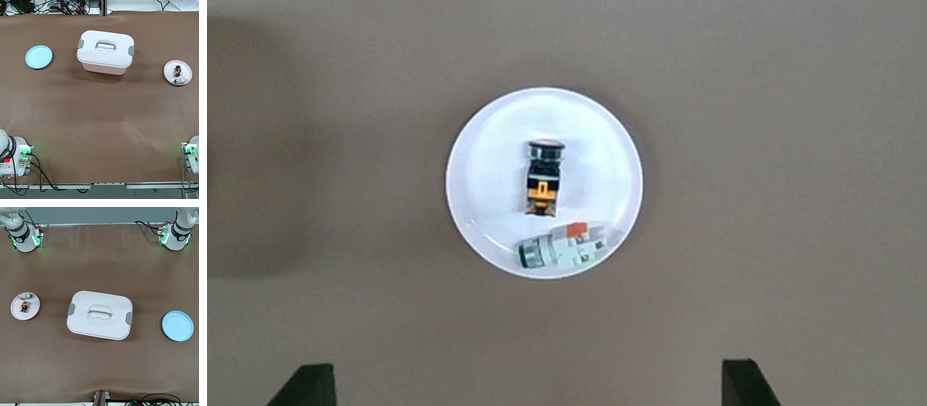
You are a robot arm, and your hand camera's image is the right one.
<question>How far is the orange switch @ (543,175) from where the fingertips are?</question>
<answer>43.2 centimeters</answer>
